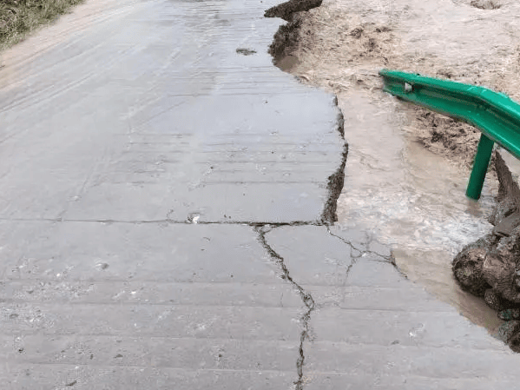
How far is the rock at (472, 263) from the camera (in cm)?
295.9
